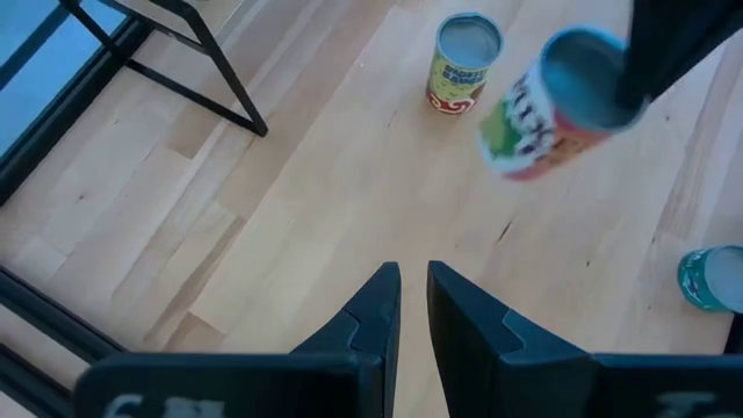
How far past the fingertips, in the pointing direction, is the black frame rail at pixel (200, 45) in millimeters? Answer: 209
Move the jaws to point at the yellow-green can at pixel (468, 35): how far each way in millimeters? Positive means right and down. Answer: +79, -93
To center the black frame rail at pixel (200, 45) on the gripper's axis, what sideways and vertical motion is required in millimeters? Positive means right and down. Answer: -142, -78
